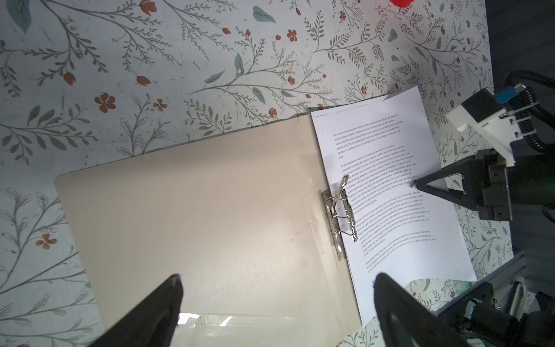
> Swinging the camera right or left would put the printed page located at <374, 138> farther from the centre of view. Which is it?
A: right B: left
B
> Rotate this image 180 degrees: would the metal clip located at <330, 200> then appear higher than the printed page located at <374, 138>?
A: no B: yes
B
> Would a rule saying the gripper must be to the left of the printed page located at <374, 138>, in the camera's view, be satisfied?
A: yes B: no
A
